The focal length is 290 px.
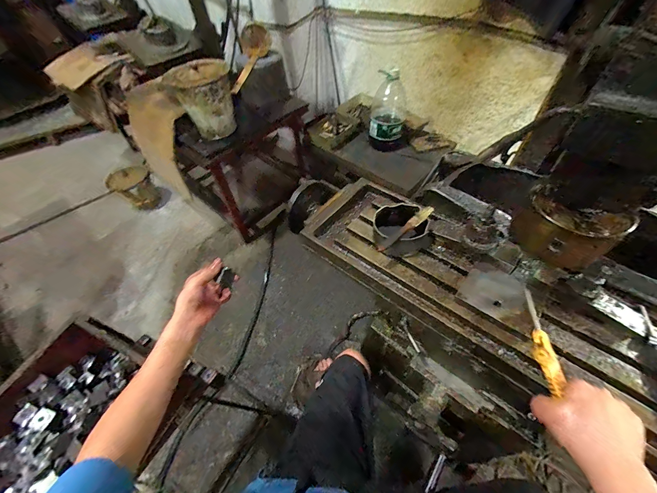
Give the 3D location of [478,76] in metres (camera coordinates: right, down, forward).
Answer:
(0.727, -0.820, 1.391)

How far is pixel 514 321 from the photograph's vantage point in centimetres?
49.1

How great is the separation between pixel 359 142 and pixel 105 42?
5.716 feet

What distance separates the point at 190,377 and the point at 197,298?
294 millimetres

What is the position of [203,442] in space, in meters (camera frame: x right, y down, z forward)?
(-0.511, 0.801, 1.176)

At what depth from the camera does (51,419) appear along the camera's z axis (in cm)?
50.1

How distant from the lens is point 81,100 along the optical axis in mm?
2015

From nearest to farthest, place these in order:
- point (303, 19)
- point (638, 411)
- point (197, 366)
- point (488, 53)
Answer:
point (638, 411)
point (197, 366)
point (488, 53)
point (303, 19)

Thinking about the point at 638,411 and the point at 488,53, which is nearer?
the point at 638,411

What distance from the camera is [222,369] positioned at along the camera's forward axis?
1.29 metres

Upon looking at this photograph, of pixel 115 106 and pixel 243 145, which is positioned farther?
pixel 115 106

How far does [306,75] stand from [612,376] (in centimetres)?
212.5

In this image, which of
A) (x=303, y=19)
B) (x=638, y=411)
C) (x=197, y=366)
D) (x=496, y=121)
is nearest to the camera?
(x=638, y=411)

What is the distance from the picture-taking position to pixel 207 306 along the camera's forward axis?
482 millimetres

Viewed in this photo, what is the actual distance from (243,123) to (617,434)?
1514 mm

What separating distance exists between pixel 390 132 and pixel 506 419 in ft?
4.28

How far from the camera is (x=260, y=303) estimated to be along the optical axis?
5.013 feet

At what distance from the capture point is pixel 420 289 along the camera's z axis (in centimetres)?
55.6

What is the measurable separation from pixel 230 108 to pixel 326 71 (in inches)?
41.74

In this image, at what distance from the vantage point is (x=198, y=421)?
1.21m

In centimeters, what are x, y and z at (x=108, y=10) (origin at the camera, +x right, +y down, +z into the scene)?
(-141.2, -151.4, 184.2)

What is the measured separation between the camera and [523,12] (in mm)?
1162

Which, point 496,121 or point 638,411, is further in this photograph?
point 496,121
